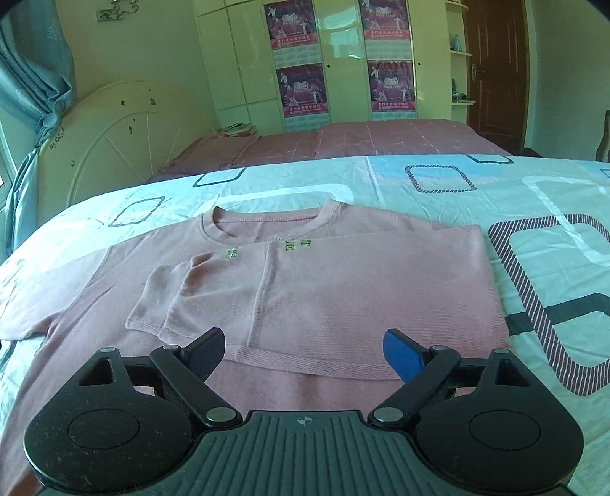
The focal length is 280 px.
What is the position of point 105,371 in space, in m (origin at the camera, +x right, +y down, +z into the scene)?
(-0.064, 0.034, 0.069)

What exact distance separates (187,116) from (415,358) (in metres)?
2.184

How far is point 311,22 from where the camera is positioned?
5.429 ft

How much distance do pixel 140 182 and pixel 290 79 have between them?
149.5cm

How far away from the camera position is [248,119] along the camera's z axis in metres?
2.258

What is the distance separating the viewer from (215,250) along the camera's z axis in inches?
13.41

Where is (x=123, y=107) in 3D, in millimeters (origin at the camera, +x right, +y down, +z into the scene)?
(-948, -813, 1092)

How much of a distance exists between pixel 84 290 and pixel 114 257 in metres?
0.076

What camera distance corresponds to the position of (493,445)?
39 millimetres

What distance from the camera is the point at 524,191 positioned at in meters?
0.355

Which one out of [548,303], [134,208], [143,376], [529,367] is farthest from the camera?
[134,208]

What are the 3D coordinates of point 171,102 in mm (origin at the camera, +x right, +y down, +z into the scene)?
(-888, -1066, 1518)

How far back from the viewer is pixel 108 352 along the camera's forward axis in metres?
0.075

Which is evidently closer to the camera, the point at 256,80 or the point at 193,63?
the point at 193,63

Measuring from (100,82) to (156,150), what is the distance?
1.872 ft

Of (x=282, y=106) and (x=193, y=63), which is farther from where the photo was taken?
(x=282, y=106)

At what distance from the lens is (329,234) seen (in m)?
0.329

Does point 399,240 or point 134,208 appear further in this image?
point 134,208

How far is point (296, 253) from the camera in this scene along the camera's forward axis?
30.9 centimetres

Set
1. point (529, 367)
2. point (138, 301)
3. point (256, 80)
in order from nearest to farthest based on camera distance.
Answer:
point (529, 367) → point (138, 301) → point (256, 80)

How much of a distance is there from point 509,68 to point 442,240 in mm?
3259

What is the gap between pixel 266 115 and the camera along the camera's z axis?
7.286 ft

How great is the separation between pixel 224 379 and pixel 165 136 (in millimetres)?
1760
